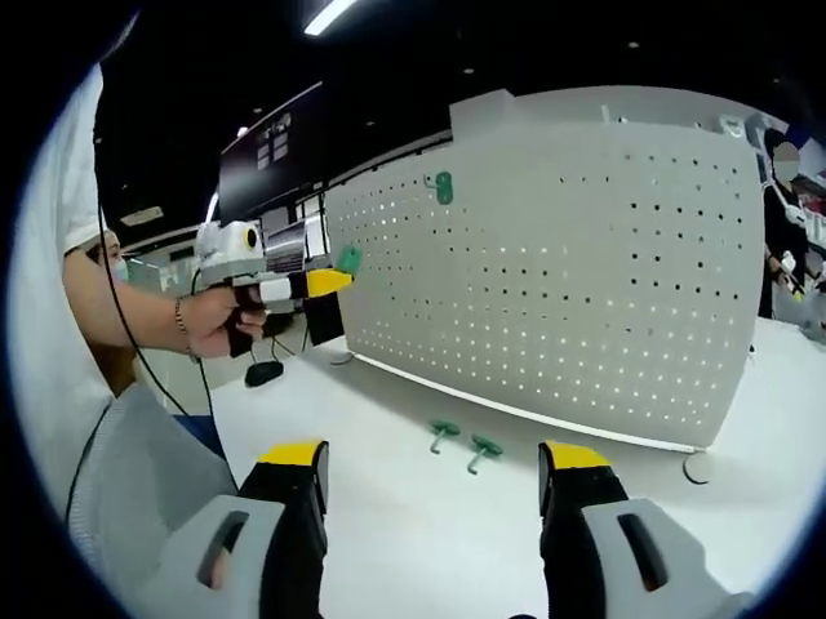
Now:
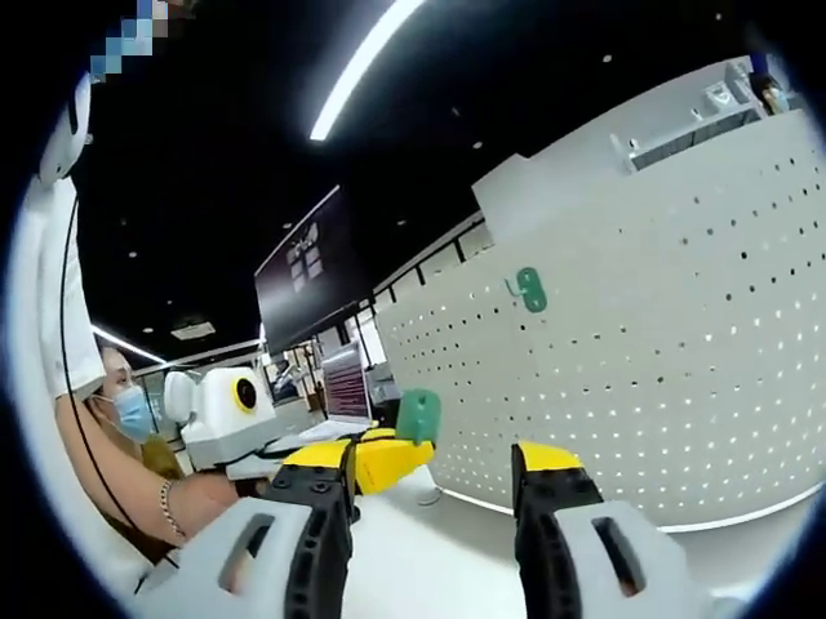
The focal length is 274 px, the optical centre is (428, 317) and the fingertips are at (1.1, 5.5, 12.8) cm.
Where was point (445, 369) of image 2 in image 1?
[372, 241]
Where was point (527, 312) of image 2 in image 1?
[437, 203]
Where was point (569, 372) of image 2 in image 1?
[477, 268]
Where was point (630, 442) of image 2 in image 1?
[525, 342]
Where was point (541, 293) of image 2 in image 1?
[450, 191]
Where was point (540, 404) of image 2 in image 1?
[449, 292]
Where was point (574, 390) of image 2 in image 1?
[479, 286]
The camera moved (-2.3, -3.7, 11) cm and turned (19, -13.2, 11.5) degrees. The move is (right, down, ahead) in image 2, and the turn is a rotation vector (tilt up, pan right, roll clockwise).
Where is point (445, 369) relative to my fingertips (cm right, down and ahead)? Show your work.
Match in image 1: (372, 241)
Lens distortion: too large to triangulate
Depth ≈ 37.8 cm
Right of the camera = (x - centre x) × depth / focal length = (445 - 428) × 37.8 / 274 = 2.3 cm
Down from the camera = (y - centre y) × depth / focal length = (369 - 317) × 37.8 / 274 = 7.2 cm
Offset = (right, down, depth) - fingertips = (2.3, 7.2, 37.8) - (1.1, 5.5, 12.8) = (1.2, 1.7, 25.0) cm
If I closed now, would that point be between the fingertips? no
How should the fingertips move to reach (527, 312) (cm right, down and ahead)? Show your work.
Match in image 1: (437, 203)
Lens distortion: too large to triangulate
Depth ≈ 26.3 cm
Right of the camera ≈ 9.9 cm
Down from the camera ≈ -0.4 cm
Offset = (right, down, depth) - fingertips = (9.9, -0.4, 26.3) - (1.1, 5.5, 12.8) = (8.8, -5.9, 13.5) cm
If I closed now, would that point be between the fingertips? no
